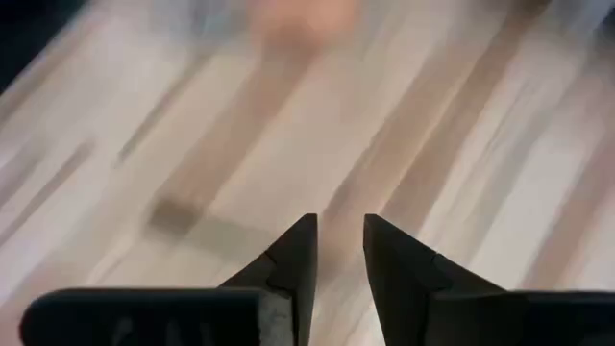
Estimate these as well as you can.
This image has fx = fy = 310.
camera-to-pixel <420, 271> distance ... 0.067 metres
camera-to-pixel <580, 226> distance ... 0.281 metres
camera-to-pixel <288, 234> distance ... 0.088 metres
camera-to-pixel <461, 260> distance ... 0.272 metres
camera-to-pixel <469, 161> distance ... 0.293 metres
camera-to-pixel <32, 173> distance ... 0.283 metres
pixel <327, 144> depth value ... 0.294 metres
